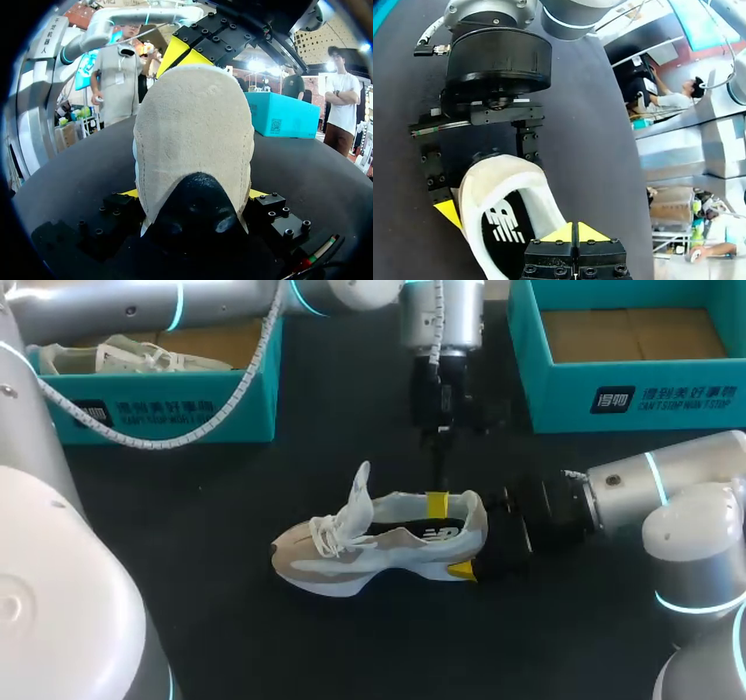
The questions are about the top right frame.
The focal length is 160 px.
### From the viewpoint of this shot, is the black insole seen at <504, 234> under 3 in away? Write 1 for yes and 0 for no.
0

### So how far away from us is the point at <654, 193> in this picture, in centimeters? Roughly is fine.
~192 cm.

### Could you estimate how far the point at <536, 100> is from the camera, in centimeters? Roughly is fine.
~26 cm.

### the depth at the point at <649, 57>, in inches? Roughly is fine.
~65 in.

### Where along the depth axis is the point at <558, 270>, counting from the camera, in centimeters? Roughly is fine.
~6 cm.

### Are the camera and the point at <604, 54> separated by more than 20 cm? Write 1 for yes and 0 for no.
1

